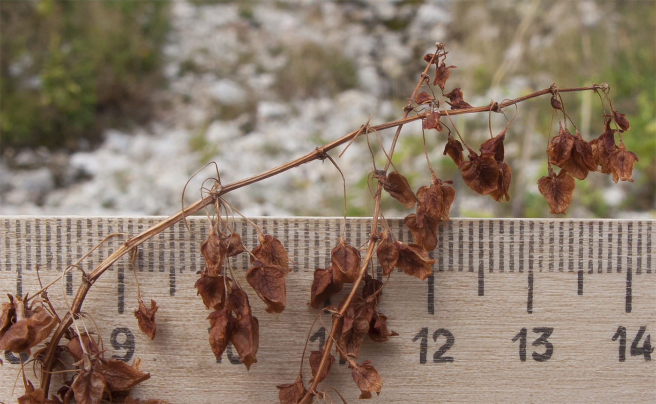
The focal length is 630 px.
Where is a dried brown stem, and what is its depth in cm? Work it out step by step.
Location: (244, 182)
Opposite edges: (44, 355), (603, 83)
Size in the image = sqrt((603 - 44)**2 + (355 - 83)**2) = 622 px
Real size ~ 6.1 cm
Depth = focal length * real size / size in the image = 630 * 6.1 / 622 = 6.2 cm
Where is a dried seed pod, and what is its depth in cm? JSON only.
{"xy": [557, 190], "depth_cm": 6.2}
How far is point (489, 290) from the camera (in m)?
0.07
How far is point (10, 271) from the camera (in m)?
0.07
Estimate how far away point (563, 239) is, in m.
0.07
